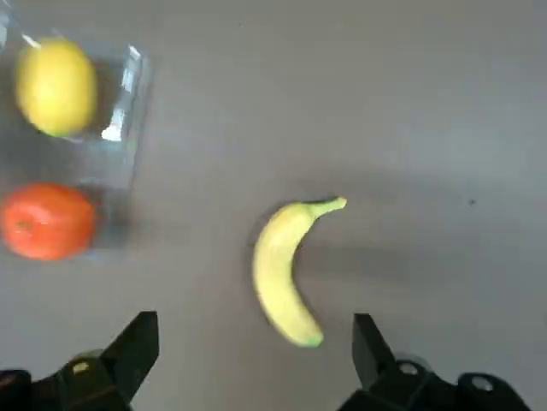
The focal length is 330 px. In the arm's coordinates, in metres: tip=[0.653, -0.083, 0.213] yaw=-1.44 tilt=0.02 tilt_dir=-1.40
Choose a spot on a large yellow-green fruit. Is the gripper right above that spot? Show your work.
Large yellow-green fruit: at (55, 87)
Where the gripper would land: (265, 235)
Error right in the picture ≈ -0.175 m
Error up in the picture ≈ 0.138 m
Picture right, in the arm's axes = (cos(yaw), sin(yaw)) = (cos(-1.44), sin(-1.44)) = (0.130, -0.991)
Picture up, in the arm's axes = (-sin(yaw), cos(yaw)) = (0.991, 0.130)
Move = error right * picture right + error up * picture up = -0.175 * (0.130, -0.991) + 0.138 * (0.991, 0.130) = (0.114, 0.191) m
Target = tip + move = (0.653, -0.083) + (0.114, 0.191) = (0.767, 0.108) m
Length of the move = sqrt(0.114^2 + 0.191^2) = 0.222 m
Lined up (within 0.02 m)? 0.222 >= 0.02, so no
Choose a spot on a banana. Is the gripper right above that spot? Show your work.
Banana: at (289, 224)
Where the gripper would land: (265, 235)
Error right in the picture ≈ 0.024 m
Error up in the picture ≈ 0.012 m
Picture right, in the arm's axes = (cos(yaw), sin(yaw)) = (cos(-1.44), sin(-1.44)) = (0.130, -0.991)
Picture up, in the arm's axes = (-sin(yaw), cos(yaw)) = (0.991, 0.130)
Move = error right * picture right + error up * picture up = 0.024 * (0.130, -0.991) + 0.012 * (0.991, 0.130) = (0.015, -0.022) m
Target = tip + move = (0.653, -0.083) + (0.015, -0.022) = (0.668, -0.105) m
Length of the move = sqrt(0.015^2 + (-0.022)^2) = 0.027 m
Lined up (within 0.02 m)? 0.027 >= 0.02, so no
